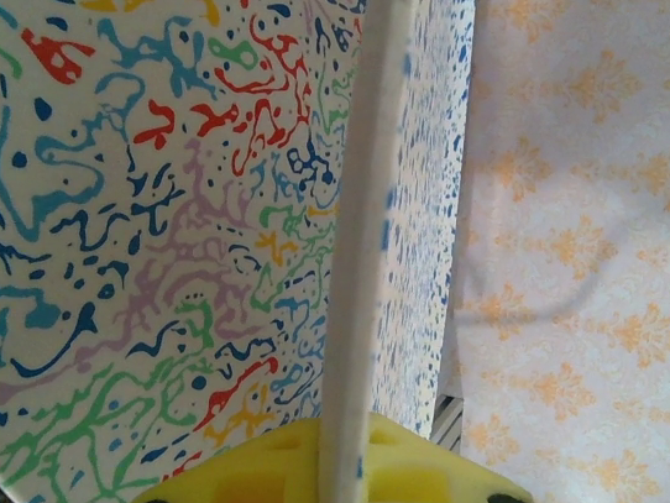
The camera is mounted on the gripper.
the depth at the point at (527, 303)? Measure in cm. 47.7
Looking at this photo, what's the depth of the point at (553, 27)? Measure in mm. 431
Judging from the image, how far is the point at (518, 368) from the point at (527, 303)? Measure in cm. 7.0
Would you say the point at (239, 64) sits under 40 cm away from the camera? Yes
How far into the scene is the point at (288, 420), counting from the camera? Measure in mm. 199
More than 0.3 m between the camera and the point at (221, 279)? No
